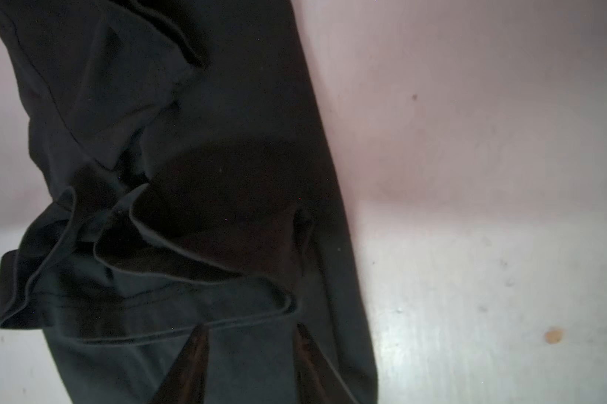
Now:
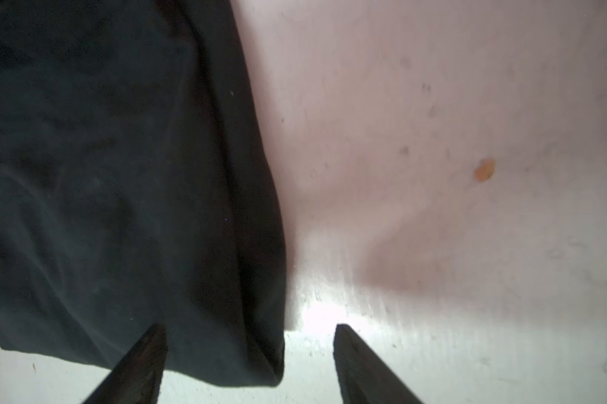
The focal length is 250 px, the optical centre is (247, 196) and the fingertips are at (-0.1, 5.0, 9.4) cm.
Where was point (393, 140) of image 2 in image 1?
[473, 298]
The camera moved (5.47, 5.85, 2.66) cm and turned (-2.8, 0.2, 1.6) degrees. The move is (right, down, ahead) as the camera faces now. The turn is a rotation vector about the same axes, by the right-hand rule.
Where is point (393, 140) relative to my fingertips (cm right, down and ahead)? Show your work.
In image 1: (473, 298)
Lens distortion: small, but non-square pixels can throw off triangulation
Depth by eye ≈ 9.9 cm
Right of the camera = (x - centre x) × depth / focal length = (393 - 247) × 9.9 / 250 = 5.8 cm
Down from the camera = (y - centre y) × depth / focal length = (140 - 196) × 9.9 / 250 = -2.2 cm
From the fingertips = (right, down, depth) - fingertips = (5.8, -2.2, 9.9) - (-0.1, 5.0, 9.4) = (5.9, -7.2, 0.5) cm
Would closing now pinch that exact spot? no
